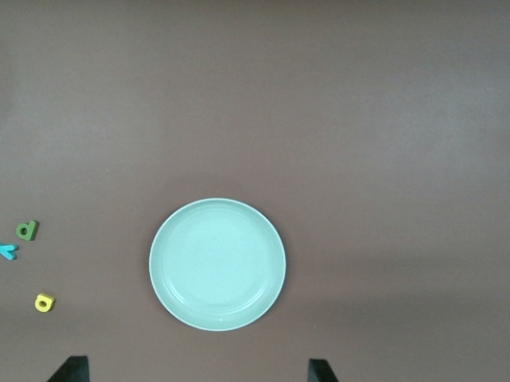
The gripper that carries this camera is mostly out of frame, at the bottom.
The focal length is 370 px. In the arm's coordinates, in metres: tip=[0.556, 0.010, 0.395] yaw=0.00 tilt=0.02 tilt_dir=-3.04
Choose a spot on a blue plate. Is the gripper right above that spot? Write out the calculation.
Blue plate: at (218, 254)
Spot straight below the gripper: (220, 240)
Offset right in the picture ≈ -0.004 m
Offset up in the picture ≈ -0.021 m
Picture right, in the arm's axes = (cos(yaw), sin(yaw)) = (cos(0.00), sin(0.00)) = (1.000, 0.000)
Picture up, in the arm's axes = (-sin(yaw), cos(yaw)) = (0.000, 1.000)
Move = offset right · picture right + offset up · picture up = -0.004 · (1.000, 0.000) + (-0.021) · (0.000, 1.000) = (-0.004, -0.021) m
Target = tip + move = (0.556, 0.010) + (-0.004, -0.021) = (0.552, -0.011) m
Distance to move = √((-0.004)² + (-0.021)²) = 0.021 m
Lined up (within 0.02 m)? 0.021 ≥ 0.02, so no
